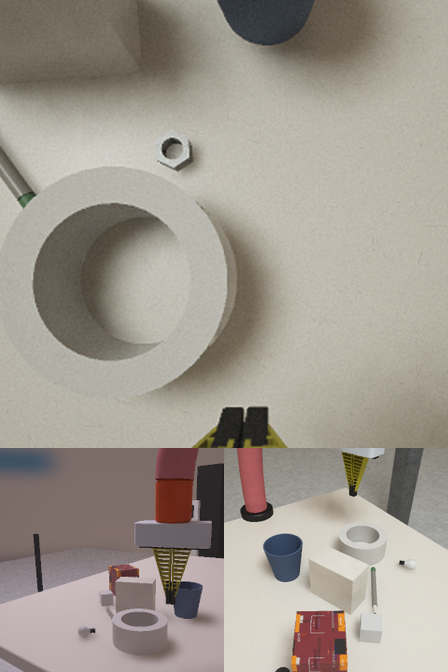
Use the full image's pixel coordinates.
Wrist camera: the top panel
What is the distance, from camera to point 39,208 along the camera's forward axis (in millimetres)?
214

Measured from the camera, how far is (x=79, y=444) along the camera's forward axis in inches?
9.62

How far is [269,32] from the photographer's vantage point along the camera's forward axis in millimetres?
242

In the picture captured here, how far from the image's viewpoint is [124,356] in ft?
0.687

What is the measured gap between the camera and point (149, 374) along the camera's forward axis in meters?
0.196

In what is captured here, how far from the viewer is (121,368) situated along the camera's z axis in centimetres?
19.8
